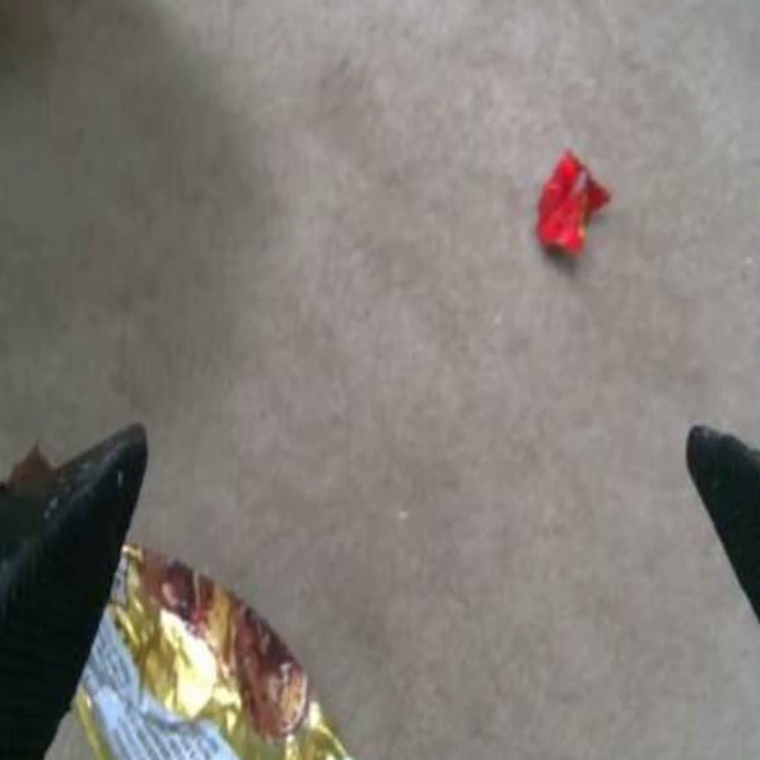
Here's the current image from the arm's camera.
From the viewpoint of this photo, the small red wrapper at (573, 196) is 409 millimetres away.
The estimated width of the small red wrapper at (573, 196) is 34 millimetres.
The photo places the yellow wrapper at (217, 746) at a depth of 243 millimetres.
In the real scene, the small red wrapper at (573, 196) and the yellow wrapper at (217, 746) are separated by 332 millimetres, point to point.
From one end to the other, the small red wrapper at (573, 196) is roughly 57 millimetres.
